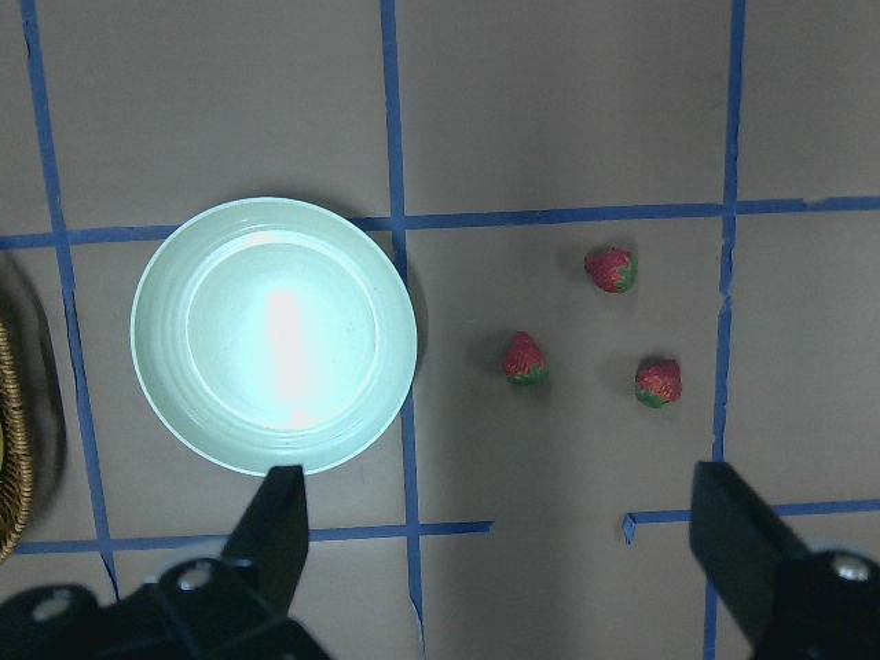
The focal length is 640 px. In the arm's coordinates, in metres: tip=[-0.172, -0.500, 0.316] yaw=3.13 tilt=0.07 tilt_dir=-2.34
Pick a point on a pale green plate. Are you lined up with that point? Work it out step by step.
Pale green plate: pixel (272, 322)
Where the gripper would land: (455, 314)
Offset right in the image ≈ -0.130 m
Offset up in the image ≈ -0.003 m
Image right, in the arm's axes = (cos(yaw), sin(yaw)) = (cos(3.13), sin(3.13)) = (-1.000, 0.012)
Image up, in the arm's axes = (-sin(yaw), cos(yaw)) = (-0.012, -1.000)
Move = offset right × image right + offset up × image up = -0.130 × (-1.000, 0.012) + (-0.003) × (-0.012, -1.000) = (0.130, 0.001) m
Goal = tip + move = (-0.172, -0.500) + (0.130, 0.001) = (-0.042, -0.499) m
Length of the move = √(0.130² + 0.001²) = 0.130 m
Lined up (within 0.02 m)? 0.130 ≥ 0.02, so no
